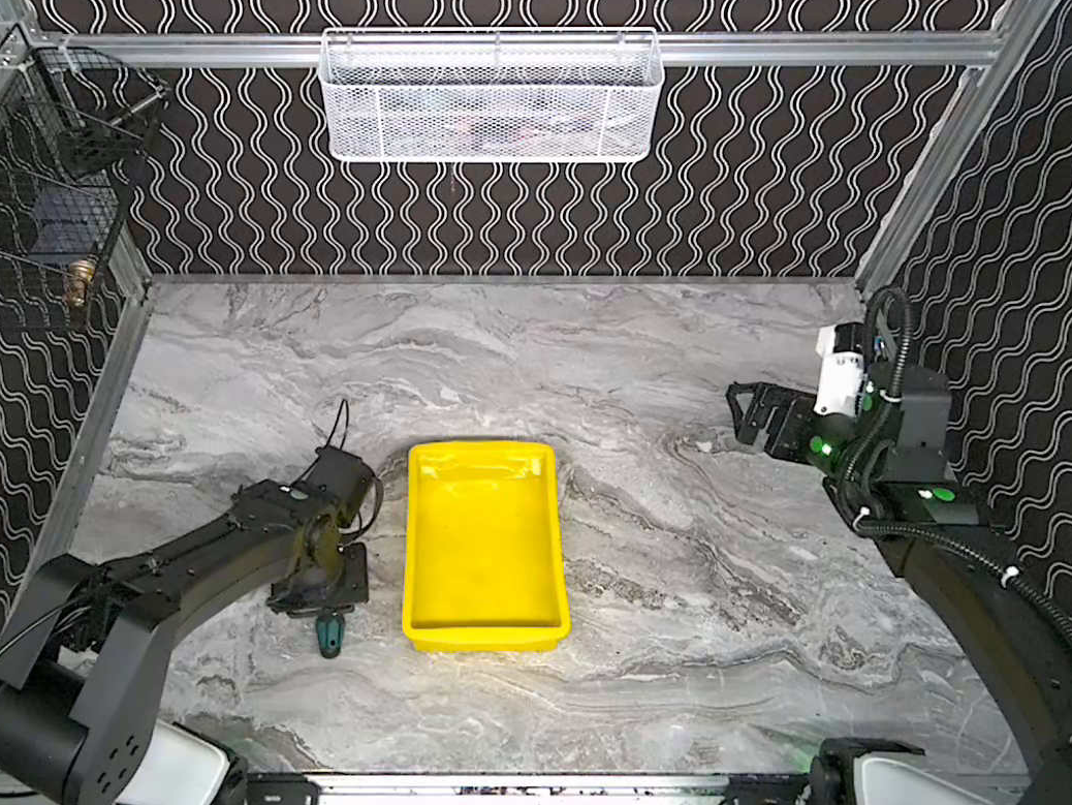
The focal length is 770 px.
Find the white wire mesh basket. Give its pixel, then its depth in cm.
(432, 96), 61.4 cm
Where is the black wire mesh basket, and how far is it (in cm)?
(35, 212), 92.5 cm
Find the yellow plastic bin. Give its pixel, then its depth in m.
(486, 558), 0.927 m
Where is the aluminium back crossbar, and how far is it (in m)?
(50, 52), 0.931 m
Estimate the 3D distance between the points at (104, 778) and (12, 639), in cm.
9.8
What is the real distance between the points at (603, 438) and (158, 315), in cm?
70.1
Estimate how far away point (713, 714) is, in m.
0.83
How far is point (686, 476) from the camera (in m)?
1.01
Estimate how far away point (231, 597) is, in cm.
57.2
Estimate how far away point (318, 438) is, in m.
1.05
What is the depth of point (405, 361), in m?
1.13
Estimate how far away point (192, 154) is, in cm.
109.6
